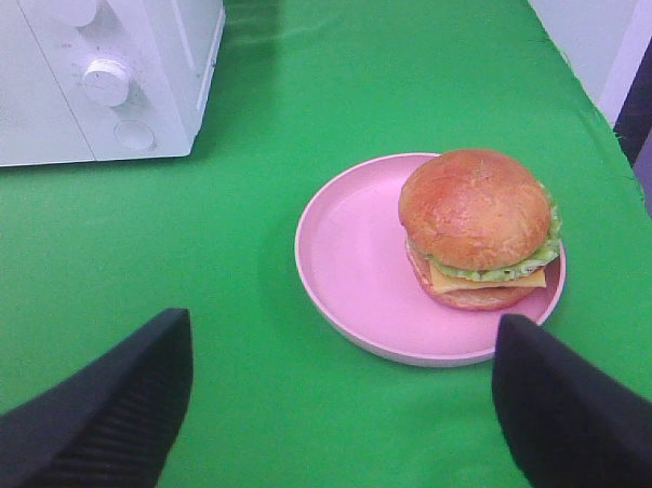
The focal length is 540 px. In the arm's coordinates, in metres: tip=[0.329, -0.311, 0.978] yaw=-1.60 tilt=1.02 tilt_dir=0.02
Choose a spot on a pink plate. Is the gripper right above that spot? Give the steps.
Pink plate: at (347, 252)
Going straight down, the gripper lands: below the image
Gap right in the image ~ -0.012 m
Gap up in the image ~ 0.196 m
Image right, in the arm's axes = (cos(yaw), sin(yaw)) = (cos(-1.60), sin(-1.60)) = (-0.029, -1.000)
Image up, in the arm's axes = (-sin(yaw), cos(yaw)) = (1.000, -0.029)
Move = gap right * image right + gap up * image up = -0.012 * (-0.029, -1.000) + 0.196 * (1.000, -0.029) = (0.196, 0.006) m
Goal = tip + move = (0.329, -0.311) + (0.196, 0.006) = (0.525, -0.305) m
Distance to move = sqrt(0.196**2 + 0.006**2) = 0.196 m
Lined up (within 0.02 m)? 0.196 >= 0.02, so no
